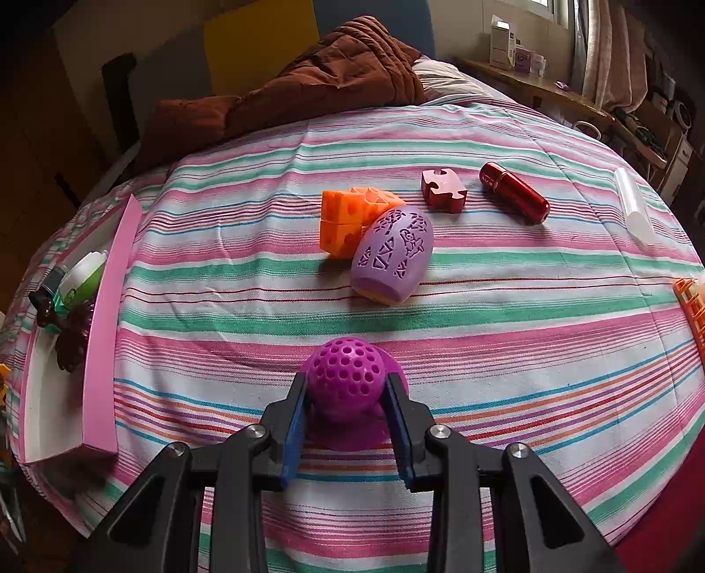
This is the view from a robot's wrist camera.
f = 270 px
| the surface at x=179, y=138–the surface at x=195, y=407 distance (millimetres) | 386 |
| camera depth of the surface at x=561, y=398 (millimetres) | 105 |
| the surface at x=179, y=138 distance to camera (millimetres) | 287 |
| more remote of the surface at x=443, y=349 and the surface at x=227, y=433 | surface at x=443, y=349 |
